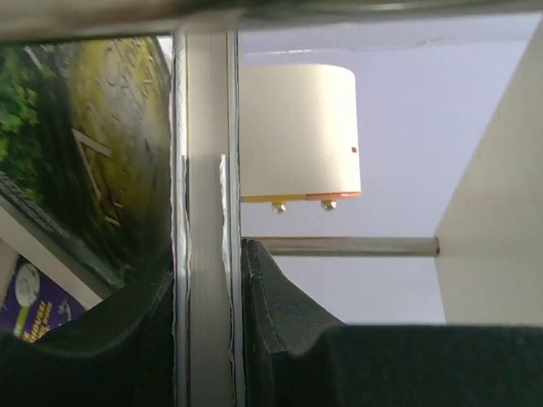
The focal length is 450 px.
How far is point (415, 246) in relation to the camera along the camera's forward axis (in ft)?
1.83

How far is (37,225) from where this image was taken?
16.4 cm

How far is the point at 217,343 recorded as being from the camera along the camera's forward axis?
0.10 m

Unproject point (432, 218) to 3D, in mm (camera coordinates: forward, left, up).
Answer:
(861, -301, -28)

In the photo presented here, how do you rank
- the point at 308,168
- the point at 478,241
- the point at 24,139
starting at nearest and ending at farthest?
the point at 24,139, the point at 478,241, the point at 308,168

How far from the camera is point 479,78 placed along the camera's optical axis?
0.84 meters

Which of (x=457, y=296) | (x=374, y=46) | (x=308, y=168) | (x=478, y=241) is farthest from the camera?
(x=374, y=46)

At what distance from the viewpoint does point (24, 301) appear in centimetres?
22.6

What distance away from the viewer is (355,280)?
2.890 ft

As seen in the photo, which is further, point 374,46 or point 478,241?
point 374,46

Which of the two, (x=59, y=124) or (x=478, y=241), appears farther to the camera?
(x=478, y=241)

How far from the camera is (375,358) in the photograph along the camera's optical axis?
34 mm

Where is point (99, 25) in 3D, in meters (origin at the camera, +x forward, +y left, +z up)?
(0.097, 0.039, 0.041)

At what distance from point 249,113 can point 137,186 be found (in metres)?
0.34

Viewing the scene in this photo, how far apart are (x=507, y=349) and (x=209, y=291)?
7.2cm

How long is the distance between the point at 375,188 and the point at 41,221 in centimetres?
75.7

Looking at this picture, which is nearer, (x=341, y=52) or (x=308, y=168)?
(x=308, y=168)

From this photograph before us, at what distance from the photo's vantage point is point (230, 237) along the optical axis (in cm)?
9.9

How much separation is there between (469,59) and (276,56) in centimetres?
35.8

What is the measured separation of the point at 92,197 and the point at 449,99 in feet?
2.62

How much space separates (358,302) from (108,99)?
75.7 centimetres

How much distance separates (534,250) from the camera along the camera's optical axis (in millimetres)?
329

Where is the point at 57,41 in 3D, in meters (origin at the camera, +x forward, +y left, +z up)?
(0.103, 0.052, 0.039)
